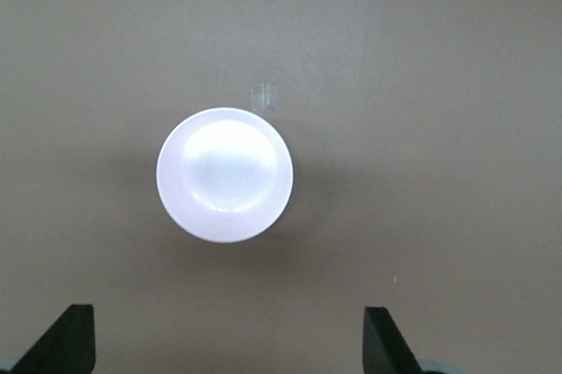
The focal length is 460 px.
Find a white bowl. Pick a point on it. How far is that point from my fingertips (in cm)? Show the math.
Where the fingertips would meet: pixel (230, 315), depth: about 16.4 cm
White bowl: pixel (225, 162), depth: about 44.3 cm
Forward = object depth - fingertip depth = 44.3 - 16.4 = 27.9 cm
Right of the fingertips: about -2.2 cm
Down from the fingertips: about -4.4 cm
Straight-line distance = sqrt(forward^2 + right^2 + down^2) = sqrt(27.9^2 + (-2.2)^2 + (-4.4)^2) = 28.3 cm
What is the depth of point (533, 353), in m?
0.46
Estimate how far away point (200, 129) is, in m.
0.43
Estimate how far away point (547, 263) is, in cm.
44.8
